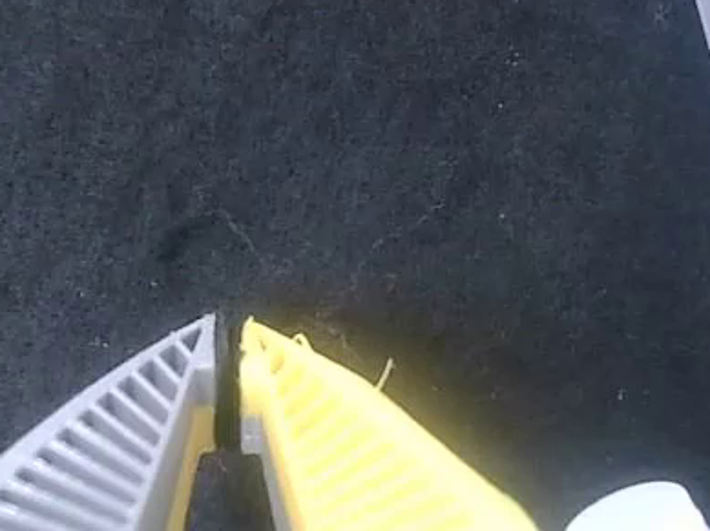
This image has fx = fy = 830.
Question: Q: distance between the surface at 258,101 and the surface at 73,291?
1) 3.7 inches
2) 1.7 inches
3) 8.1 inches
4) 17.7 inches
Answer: 2) 1.7 inches

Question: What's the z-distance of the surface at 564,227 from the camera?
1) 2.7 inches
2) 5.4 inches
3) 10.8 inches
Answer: 2) 5.4 inches

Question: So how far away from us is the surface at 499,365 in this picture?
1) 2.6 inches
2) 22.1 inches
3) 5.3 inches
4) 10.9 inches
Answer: 3) 5.3 inches

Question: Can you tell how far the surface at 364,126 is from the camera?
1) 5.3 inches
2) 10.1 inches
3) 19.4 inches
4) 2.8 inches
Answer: 1) 5.3 inches

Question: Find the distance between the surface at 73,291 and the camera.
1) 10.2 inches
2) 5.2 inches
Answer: 2) 5.2 inches

